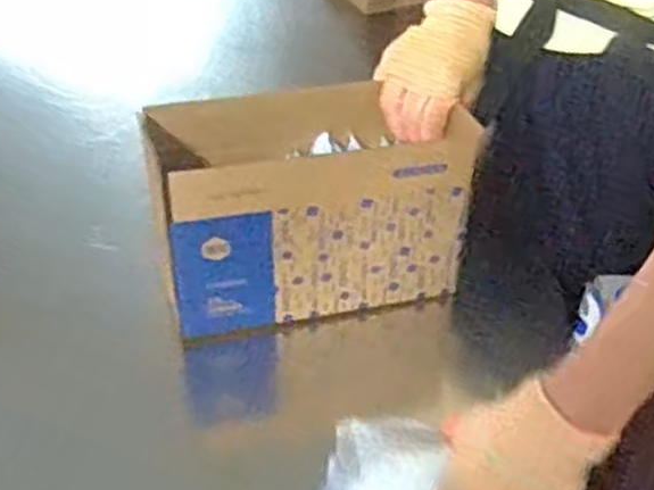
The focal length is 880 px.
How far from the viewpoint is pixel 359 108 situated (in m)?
0.75

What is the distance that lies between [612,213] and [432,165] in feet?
0.54

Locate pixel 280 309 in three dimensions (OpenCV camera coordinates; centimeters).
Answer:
(-3.8, 5.4, 73.8)

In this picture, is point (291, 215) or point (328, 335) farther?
point (328, 335)

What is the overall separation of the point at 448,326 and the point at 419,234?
118 mm

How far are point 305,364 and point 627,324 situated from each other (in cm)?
35.6

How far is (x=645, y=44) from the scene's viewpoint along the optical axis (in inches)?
25.90

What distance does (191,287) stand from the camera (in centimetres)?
70.2

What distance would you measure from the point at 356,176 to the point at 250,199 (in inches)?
3.29

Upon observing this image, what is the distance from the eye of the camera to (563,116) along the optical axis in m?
0.72

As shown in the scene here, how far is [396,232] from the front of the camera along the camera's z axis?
28.40 inches

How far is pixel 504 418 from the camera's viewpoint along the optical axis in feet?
1.67

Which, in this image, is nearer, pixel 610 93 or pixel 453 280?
pixel 610 93

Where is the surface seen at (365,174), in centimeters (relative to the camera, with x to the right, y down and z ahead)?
(3.0, -5.5, 67.8)

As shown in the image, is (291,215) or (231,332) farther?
(231,332)

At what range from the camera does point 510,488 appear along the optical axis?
0.52 m

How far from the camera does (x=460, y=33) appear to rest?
2.400 ft

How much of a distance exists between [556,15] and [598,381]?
328 millimetres

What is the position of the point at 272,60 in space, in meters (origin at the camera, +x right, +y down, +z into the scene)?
(-0.086, -0.293, 1.394)

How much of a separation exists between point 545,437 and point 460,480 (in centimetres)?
6.1

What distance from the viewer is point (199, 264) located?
2.264ft
